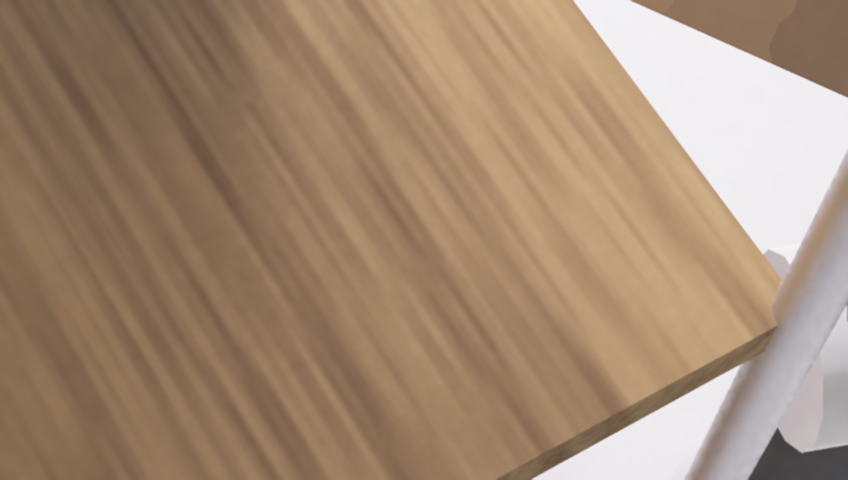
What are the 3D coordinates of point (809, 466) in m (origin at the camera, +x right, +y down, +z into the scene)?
(0.122, 0.072, 0.662)

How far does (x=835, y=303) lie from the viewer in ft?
1.610

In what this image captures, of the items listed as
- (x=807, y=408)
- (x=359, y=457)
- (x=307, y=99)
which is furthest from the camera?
(x=807, y=408)

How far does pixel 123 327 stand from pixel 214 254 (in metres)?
0.029

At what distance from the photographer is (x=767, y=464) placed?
2.241ft

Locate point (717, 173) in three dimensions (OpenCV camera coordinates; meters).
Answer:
(0.123, -0.028, 0.875)

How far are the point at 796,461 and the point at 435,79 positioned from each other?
0.677 ft

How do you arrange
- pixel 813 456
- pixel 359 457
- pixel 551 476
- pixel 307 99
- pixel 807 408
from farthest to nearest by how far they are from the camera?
pixel 551 476 > pixel 813 456 > pixel 807 408 > pixel 307 99 > pixel 359 457

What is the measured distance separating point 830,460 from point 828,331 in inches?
6.12

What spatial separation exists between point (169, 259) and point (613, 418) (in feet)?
0.372

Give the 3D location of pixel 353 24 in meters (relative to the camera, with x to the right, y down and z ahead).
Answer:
(-0.018, -0.056, 0.542)

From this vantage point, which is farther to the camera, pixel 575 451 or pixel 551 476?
pixel 551 476

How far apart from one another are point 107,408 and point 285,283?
53 mm

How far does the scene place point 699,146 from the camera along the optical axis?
2.889 ft

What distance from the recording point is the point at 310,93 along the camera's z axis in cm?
53.1

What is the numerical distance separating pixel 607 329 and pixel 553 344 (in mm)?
14

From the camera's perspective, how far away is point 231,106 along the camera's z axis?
527mm

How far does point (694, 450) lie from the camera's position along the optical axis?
2.559ft

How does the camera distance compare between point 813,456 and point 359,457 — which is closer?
point 359,457

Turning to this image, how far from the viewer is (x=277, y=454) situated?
0.483m

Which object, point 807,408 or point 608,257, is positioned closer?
point 608,257

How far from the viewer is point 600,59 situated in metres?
0.542

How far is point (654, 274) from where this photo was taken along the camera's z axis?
0.513 m
